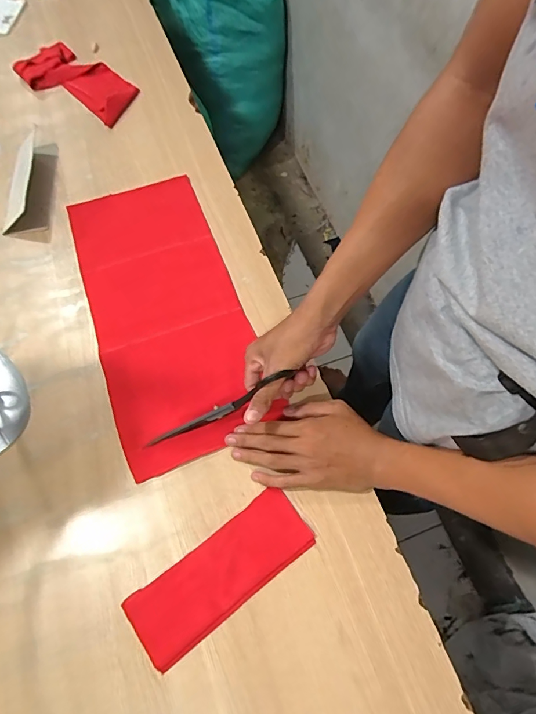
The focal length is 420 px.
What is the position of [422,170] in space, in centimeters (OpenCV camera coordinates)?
(14.0, -16.9, 38.0)

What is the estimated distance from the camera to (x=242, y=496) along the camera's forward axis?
20.22 inches

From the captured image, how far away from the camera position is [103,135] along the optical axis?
0.826 metres

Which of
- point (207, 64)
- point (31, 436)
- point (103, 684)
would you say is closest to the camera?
point (103, 684)

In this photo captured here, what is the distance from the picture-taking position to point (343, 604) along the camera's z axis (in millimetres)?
466

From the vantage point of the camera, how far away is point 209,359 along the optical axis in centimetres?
59.9

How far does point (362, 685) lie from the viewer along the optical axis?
434 millimetres

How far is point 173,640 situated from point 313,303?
0.386 meters

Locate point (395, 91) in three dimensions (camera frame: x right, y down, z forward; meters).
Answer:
(0.337, -0.703, 1.109)

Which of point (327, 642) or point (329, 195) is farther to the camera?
point (329, 195)

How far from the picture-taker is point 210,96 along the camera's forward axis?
1567mm

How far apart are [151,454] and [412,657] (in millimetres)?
368

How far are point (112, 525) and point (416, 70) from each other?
45.54 inches

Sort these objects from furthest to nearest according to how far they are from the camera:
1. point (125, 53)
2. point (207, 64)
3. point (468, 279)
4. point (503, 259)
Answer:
point (207, 64) > point (125, 53) > point (468, 279) > point (503, 259)

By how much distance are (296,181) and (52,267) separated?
4.515ft

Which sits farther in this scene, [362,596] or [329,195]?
[329,195]

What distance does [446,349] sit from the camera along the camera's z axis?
0.379 m

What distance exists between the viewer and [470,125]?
0.355m

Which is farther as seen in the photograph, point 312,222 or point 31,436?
point 312,222

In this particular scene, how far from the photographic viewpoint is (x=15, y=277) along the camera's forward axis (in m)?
0.664

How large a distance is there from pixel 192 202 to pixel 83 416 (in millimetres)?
406

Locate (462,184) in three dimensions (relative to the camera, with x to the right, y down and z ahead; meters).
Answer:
(0.175, -0.156, 0.379)

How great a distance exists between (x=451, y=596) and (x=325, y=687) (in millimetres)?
866
